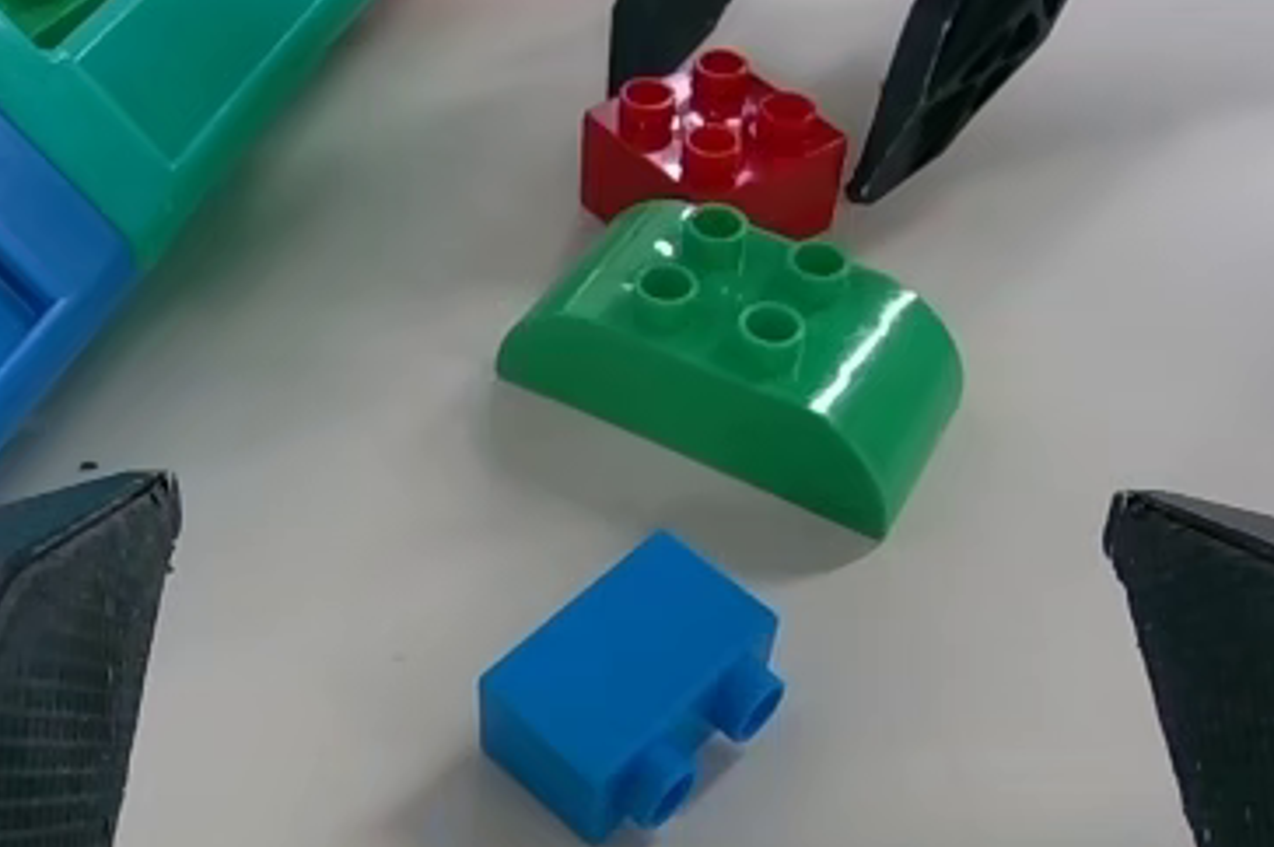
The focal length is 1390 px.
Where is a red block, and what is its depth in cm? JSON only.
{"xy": [708, 138], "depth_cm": 22.9}
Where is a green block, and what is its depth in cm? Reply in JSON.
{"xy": [740, 348], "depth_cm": 19.1}
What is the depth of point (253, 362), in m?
0.215
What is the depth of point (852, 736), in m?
0.165
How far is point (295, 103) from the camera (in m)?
0.263
